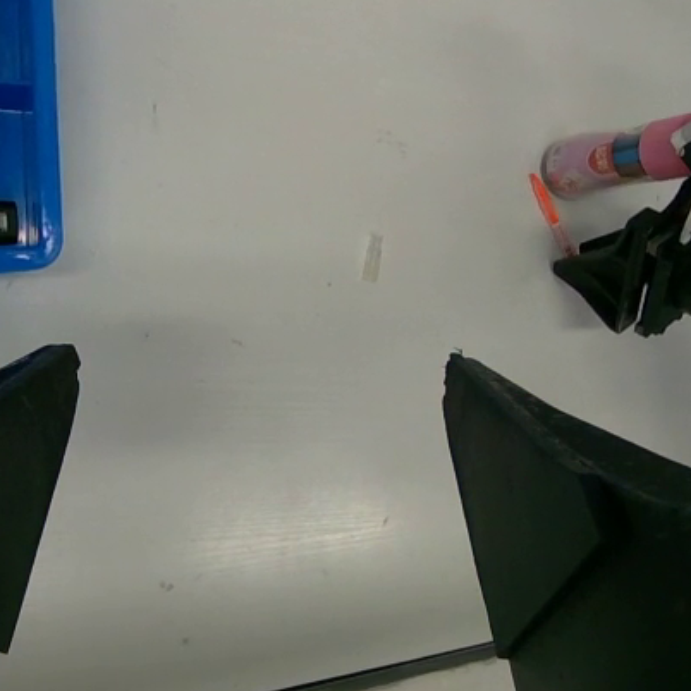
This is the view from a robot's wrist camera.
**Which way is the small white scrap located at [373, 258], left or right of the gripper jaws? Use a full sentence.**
With respect to the fingers, the small white scrap located at [373, 258] is located on the right.

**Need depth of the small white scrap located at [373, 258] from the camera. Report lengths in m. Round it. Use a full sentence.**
The camera is separated from the small white scrap located at [373, 258] by 0.48 m.

